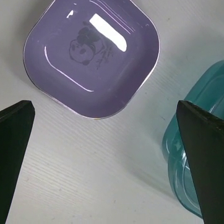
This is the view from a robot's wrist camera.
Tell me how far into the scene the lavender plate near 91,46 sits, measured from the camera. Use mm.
307 mm.
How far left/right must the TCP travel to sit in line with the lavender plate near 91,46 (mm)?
21 mm to the left.
